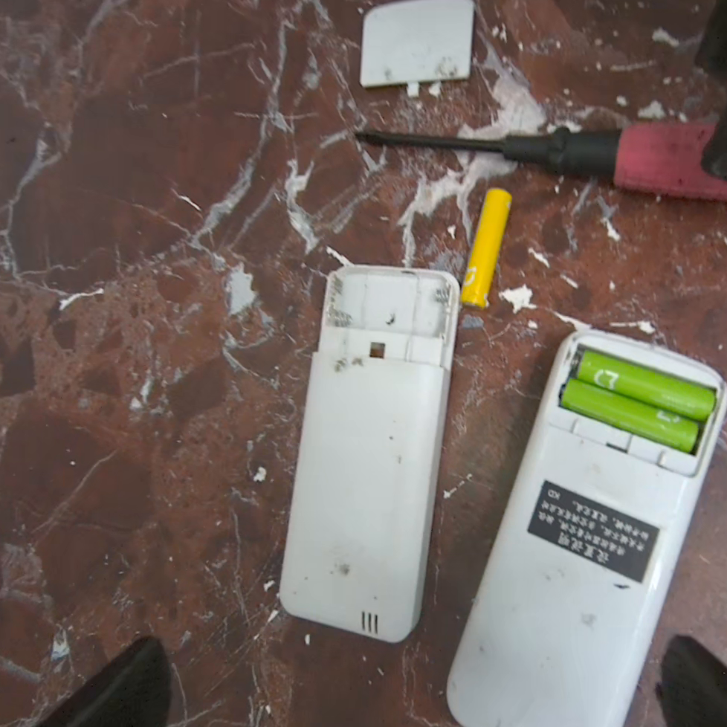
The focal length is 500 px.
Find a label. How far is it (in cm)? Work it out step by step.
Location: (573, 521)
Endpoints: (582, 556), (603, 505)
Size in pixels = √((603 − 582)² + (556 − 505)²) = 55 px
Real size ≈ 1.7 cm
Distance = focal length × real size ÷ size in pixels = 500 × 1.7 ÷ 55 = 15.5 cm
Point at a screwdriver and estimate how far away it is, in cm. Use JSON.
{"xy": [647, 155], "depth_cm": 17.2}
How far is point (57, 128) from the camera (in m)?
0.270
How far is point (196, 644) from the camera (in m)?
0.212
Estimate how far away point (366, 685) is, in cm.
19.2
